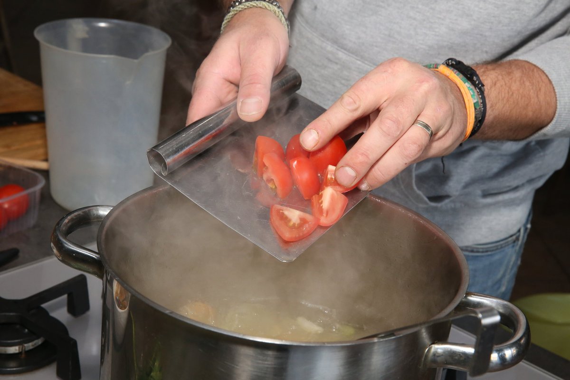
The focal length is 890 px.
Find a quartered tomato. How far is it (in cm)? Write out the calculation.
Position in the image: (291, 223)
Edges: (269, 216), (314, 230)
Span in the image = sqrt((314 - 269)^2 + (230 - 216)^2) = 47 px
True span ≈ 3.8 cm
Depth = focal length * true span / span in the image = 890 * 3.8 / 47 = 72.0 cm
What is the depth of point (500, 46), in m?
0.925
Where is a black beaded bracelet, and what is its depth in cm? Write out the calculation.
Position in the image: (475, 83)
Edges: (458, 59), (482, 125)
Span in the image = sqrt((482 - 458)^2 + (125 - 59)^2) = 70 px
True span ≈ 6.4 cm
Depth = focal length * true span / span in the image = 890 * 6.4 / 70 = 81.4 cm
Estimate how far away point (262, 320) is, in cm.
78.6
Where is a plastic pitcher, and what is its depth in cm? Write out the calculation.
Position in the image: (100, 107)
Edges: (96, 203), (104, 20)
Span in the image = sqrt((104 - 96)^2 + (203 - 20)^2) = 183 px
True span ≈ 20.8 cm
Depth = focal length * true span / span in the image = 890 * 20.8 / 183 = 101.2 cm
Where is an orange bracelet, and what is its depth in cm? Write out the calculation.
Position in the image: (463, 93)
Edges: (444, 65), (472, 129)
Span in the image = sqrt((472 - 444)^2 + (129 - 65)^2) = 70 px
True span ≈ 6.3 cm
Depth = focal length * true span / span in the image = 890 * 6.3 / 70 = 80.1 cm
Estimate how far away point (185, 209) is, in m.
0.737
